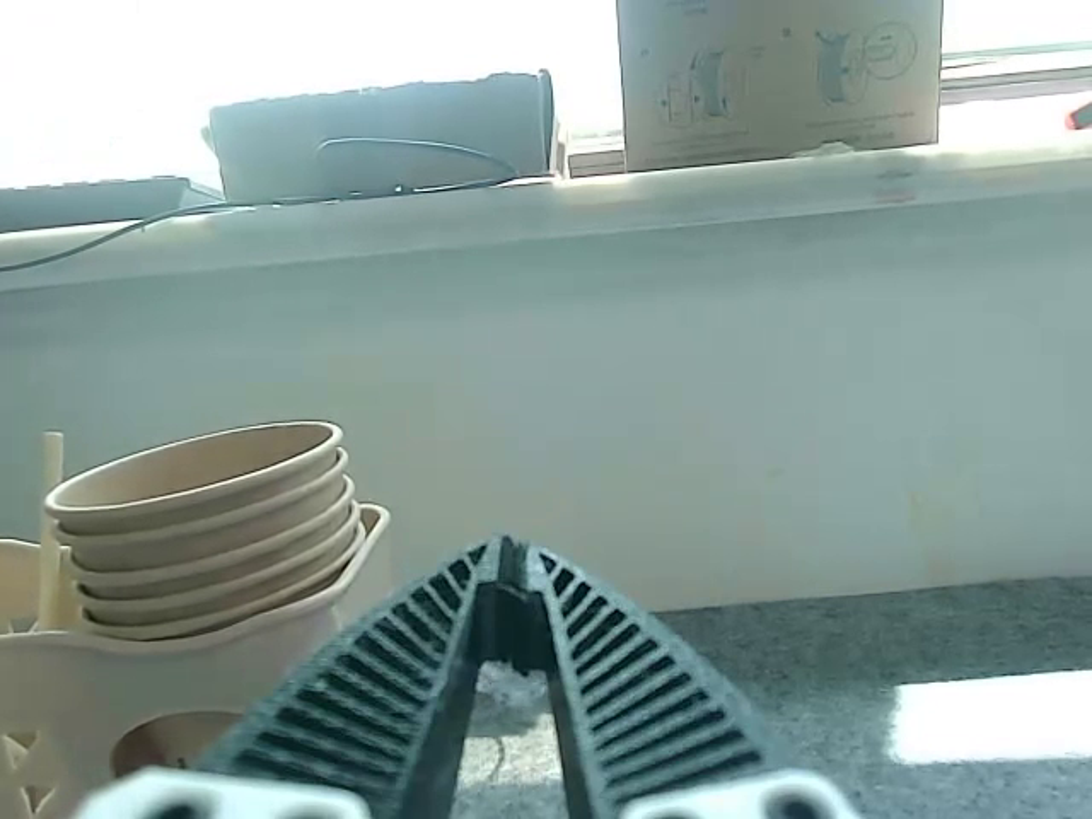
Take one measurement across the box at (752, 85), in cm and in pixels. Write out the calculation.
Real size ≈ 18.6 cm
Edge pixels: (623, 85), (937, 85)
Apparent size = 937 − 623 = 314 px
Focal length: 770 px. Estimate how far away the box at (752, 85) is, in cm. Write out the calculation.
Distance = focal length × real size ÷ apparent size = 770 × 18.6 ÷ 314 = 45.6 cm
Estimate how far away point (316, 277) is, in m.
0.463
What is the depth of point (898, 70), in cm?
45.7
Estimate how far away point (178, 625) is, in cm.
18.5
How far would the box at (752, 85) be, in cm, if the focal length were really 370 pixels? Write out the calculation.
Distance = focal length × real size ÷ apparent size = 370 × 18.6 ÷ 314 = 21.9 cm
